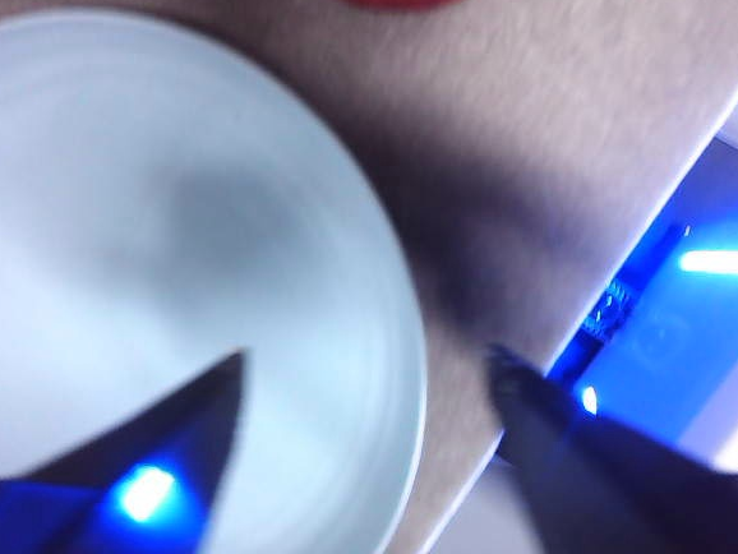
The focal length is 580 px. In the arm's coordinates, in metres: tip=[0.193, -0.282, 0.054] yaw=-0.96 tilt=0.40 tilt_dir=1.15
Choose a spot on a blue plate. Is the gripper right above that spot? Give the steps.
Blue plate: pixel (169, 234)
Spot straight below the gripper: (396, 336)
Offset right in the image ≈ -0.074 m
Offset up in the image ≈ 0.031 m
Image right, in the arm's axes = (cos(yaw), sin(yaw)) = (cos(-0.96), sin(-0.96)) = (0.574, -0.819)
Image up, in the arm's axes = (-sin(yaw), cos(yaw)) = (0.819, 0.574)
Move = offset right × image right + offset up × image up = -0.074 × (0.574, -0.819) + 0.031 × (0.819, 0.574) = (-0.017, 0.078) m
Goal = tip + move = (0.193, -0.282) + (-0.017, 0.078) = (0.176, -0.204) m
Distance to move = √((-0.017)² + 0.078²) = 0.080 m
Lined up (within 0.02 m)? 0.080 ≥ 0.02, so no
